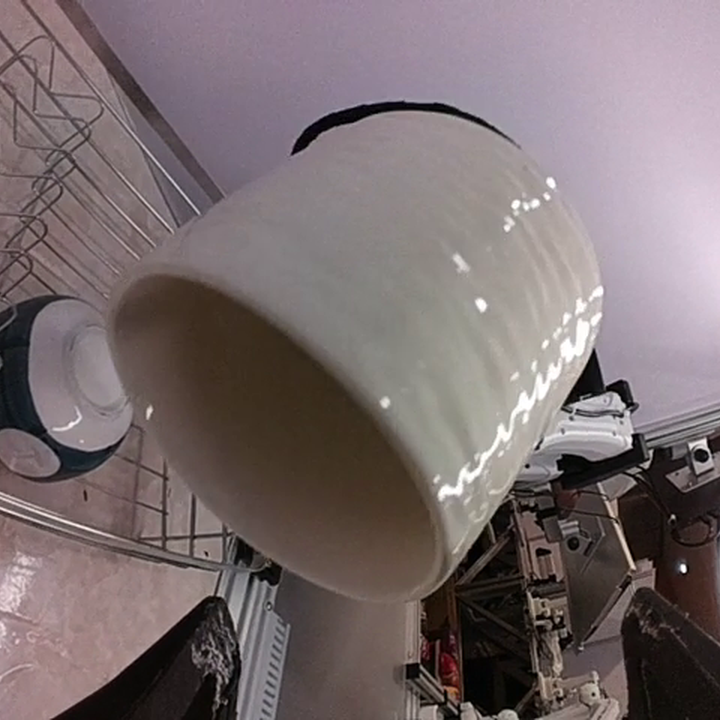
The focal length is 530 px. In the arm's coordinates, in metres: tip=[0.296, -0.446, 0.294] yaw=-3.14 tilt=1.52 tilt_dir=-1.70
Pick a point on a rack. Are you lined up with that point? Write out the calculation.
Rack: pixel (54, 194)
Where the gripper would land if lowered vertically: left of the image
Offset right in the image ~ -0.113 m (measured parallel to the ground, though from here the point appears right of the landing spot)
Offset up in the image ~ 0.319 m
Image right, in the arm's axes = (cos(yaw), sin(yaw)) = (cos(-3.14), sin(-3.14)) = (-1.000, -0.002)
Image up, in the arm's axes = (-sin(yaw), cos(yaw)) = (0.002, -1.000)
Move = offset right * image right + offset up * image up = -0.113 * (-1.000, -0.002) + 0.319 * (0.002, -1.000) = (0.114, -0.319) m
Target = tip + move = (0.296, -0.446) + (0.114, -0.319) = (0.410, -0.765) m
Length of the move = sqrt(0.114**2 + (-0.319)**2) = 0.339 m
Lined up (within 0.02 m)? 0.339 >= 0.02, so no
